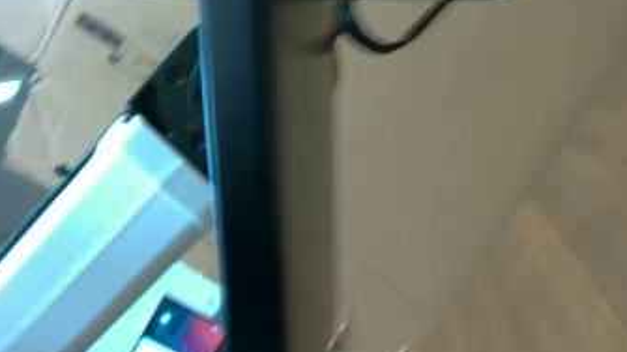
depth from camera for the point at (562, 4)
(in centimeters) Approximately 80.8 cm
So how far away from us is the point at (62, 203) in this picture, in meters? Approximately 0.264 m
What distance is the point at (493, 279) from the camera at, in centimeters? Approximately 77.3 cm
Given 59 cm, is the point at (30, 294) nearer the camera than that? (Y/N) Y
